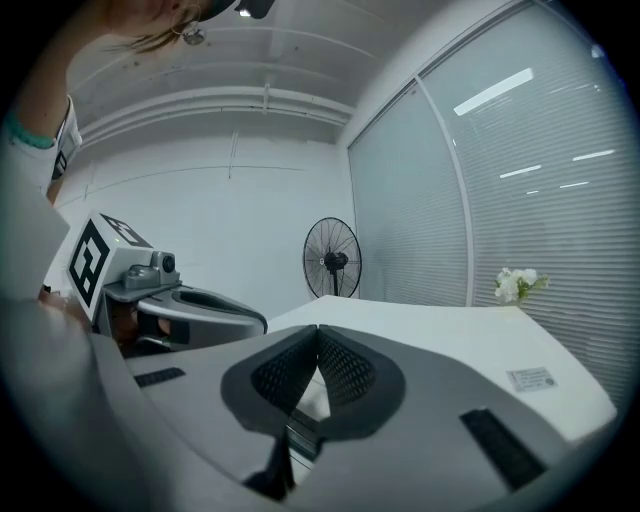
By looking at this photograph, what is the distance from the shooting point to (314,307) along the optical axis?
29.5 centimetres

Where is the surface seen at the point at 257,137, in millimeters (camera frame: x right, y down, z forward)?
(-776, -1421, 1506)

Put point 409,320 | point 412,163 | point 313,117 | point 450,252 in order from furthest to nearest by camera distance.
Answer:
point 313,117, point 412,163, point 450,252, point 409,320

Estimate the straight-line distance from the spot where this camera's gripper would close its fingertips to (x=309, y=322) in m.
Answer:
0.137

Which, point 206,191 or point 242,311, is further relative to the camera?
point 206,191

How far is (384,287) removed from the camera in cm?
122.5

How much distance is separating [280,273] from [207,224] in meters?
0.941

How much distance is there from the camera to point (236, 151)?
4.693 ft

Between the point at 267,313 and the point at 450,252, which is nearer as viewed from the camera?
the point at 450,252

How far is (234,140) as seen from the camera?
1415mm

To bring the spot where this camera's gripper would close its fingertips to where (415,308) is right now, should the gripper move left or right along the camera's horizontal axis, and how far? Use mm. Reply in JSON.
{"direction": "right", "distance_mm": 178}

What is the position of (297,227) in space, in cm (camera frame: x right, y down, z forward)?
(-25.9, -28.8, 165.2)

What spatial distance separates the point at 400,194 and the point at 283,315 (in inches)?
44.38

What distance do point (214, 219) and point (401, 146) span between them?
1825 millimetres

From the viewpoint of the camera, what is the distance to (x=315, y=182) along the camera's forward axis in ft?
5.650

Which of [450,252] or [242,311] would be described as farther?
[450,252]

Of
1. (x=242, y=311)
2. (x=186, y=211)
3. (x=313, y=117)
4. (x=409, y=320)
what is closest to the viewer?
(x=242, y=311)

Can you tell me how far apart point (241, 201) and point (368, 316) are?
1.676 m

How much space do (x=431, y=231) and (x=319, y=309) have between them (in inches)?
34.77

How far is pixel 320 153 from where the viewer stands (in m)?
1.752

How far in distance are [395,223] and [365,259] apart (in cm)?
49.9

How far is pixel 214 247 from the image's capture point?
1.373 meters

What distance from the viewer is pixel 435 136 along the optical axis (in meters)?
0.646

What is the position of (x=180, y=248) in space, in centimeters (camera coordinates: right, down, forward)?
(-146.5, -5.1, 124.4)

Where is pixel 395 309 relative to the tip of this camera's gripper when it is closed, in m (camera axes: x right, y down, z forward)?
(0.143, 0.049, 0.144)

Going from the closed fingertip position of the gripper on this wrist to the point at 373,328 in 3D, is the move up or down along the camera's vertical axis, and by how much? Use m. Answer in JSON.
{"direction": "down", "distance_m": 0.054}

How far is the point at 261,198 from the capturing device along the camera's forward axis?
1.533 metres
